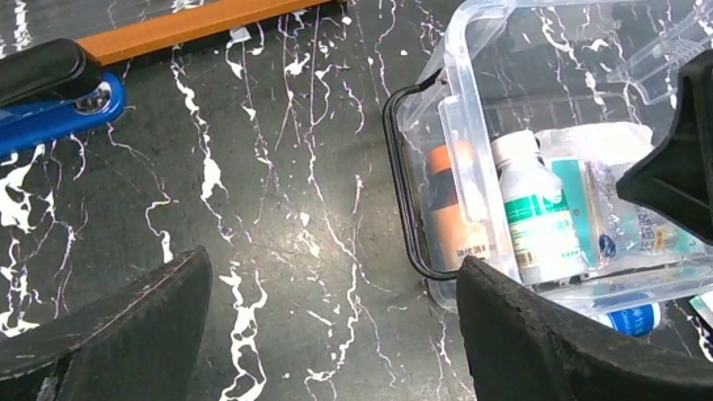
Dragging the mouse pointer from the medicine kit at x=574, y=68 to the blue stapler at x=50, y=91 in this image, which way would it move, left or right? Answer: left
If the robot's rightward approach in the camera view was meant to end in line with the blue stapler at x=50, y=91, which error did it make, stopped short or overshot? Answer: overshot
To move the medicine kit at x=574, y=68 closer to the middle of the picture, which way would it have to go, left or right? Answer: left
